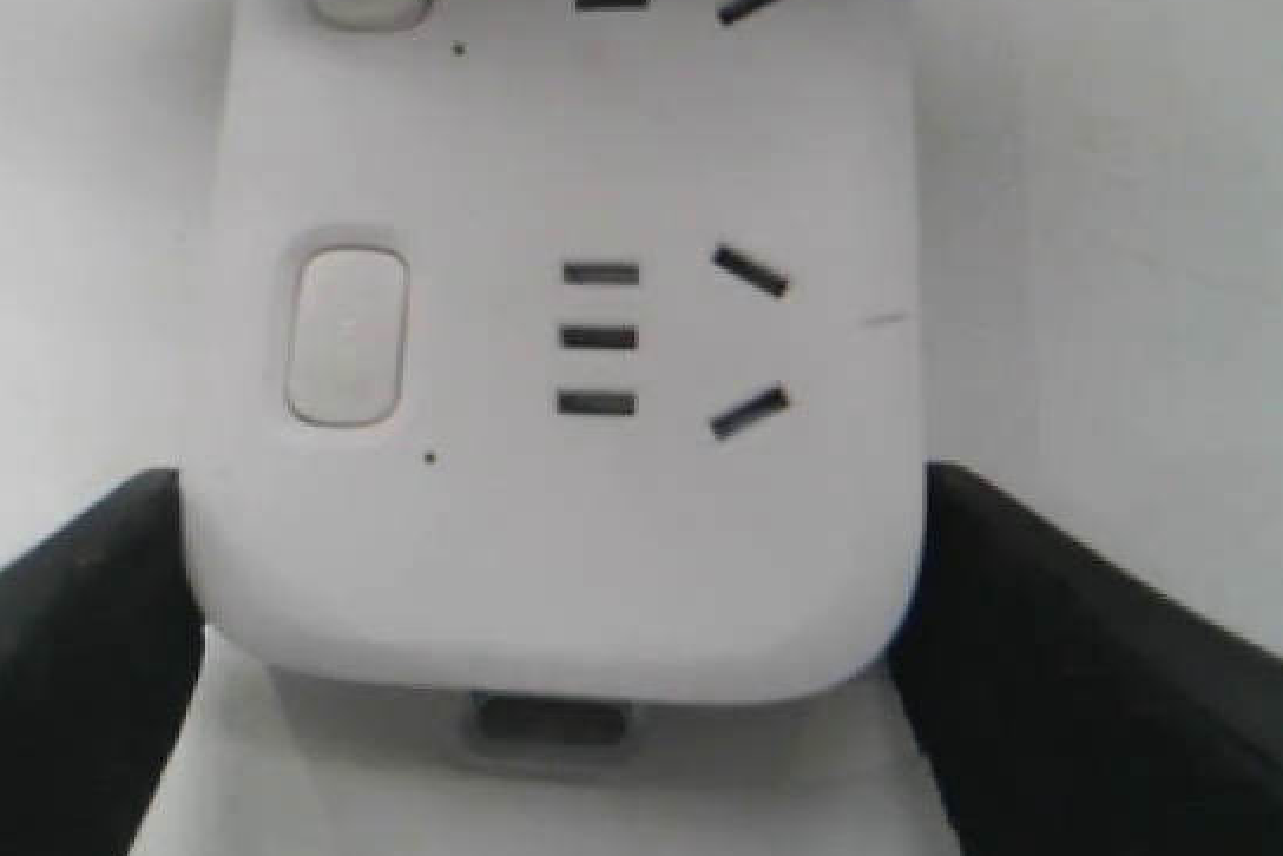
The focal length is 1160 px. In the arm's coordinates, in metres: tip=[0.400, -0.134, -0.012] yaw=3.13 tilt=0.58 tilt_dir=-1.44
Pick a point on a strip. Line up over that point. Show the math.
Strip: at (569, 484)
Spot straight below the gripper: (556, 599)
Gap right in the picture ≈ 0.002 m
Gap up in the picture ≈ 0.010 m
Picture right, in the arm's axes = (cos(yaw), sin(yaw)) = (cos(3.13), sin(3.13)) = (-1.000, 0.012)
Picture up, in the arm's axes = (-sin(yaw), cos(yaw)) = (-0.012, -1.000)
Move = gap right × picture right + gap up × picture up = 0.002 × (-1.000, 0.012) + 0.010 × (-0.012, -1.000) = (-0.002, -0.010) m
New position = tip + move = (0.400, -0.134) + (-0.002, -0.010) = (0.398, -0.144) m
Length of the move = √((-0.002)² + (-0.010)²) = 0.010 m
Lined up before moving (within 0.02 m)? 0.010 < 0.02, so yes
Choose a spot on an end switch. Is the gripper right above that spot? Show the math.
End switch: at (347, 333)
Spot straight below the gripper: (556, 599)
Gap right in the picture ≈ -0.020 m
Gap up in the picture ≈ 0.026 m
Picture right, in the arm's axes = (cos(yaw), sin(yaw)) = (cos(3.13), sin(3.13)) = (-1.000, 0.012)
Picture up, in the arm's axes = (-sin(yaw), cos(yaw)) = (-0.012, -1.000)
Move = gap right × picture right + gap up × picture up = -0.020 × (-1.000, 0.012) + 0.026 × (-0.012, -1.000) = (0.020, -0.026) m
New position = tip + move = (0.400, -0.134) + (0.020, -0.026) = (0.420, -0.160) m
Length of the move = √(0.020² + (-0.026)²) = 0.033 m
Lined up (within 0.02 m)? 0.033 ≥ 0.02, so no
